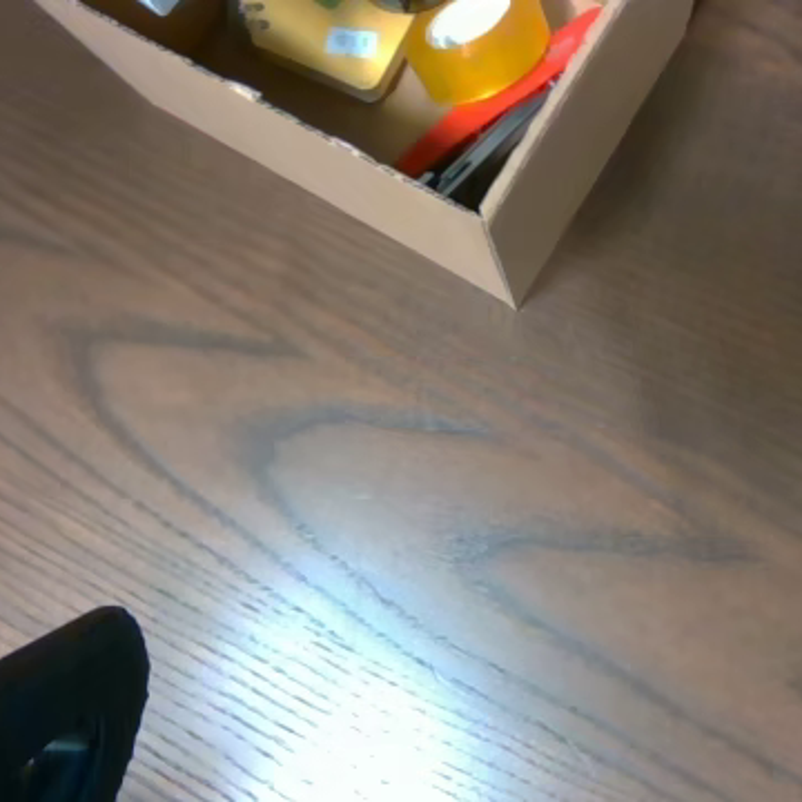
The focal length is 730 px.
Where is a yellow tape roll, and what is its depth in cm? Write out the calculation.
Pixel: (480, 36)
Opposite edges: (408, 52), (544, 52)
Size in pixels = 544 - 408 = 136 px
True size ≈ 5.1 cm
Depth = focal length · true size / size in pixels = 730 · 5.1 / 136 = 27.4 cm
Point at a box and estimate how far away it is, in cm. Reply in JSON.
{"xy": [491, 243], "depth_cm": 20.6}
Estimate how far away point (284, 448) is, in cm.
29.6
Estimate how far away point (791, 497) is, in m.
0.268
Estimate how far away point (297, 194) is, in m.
0.307
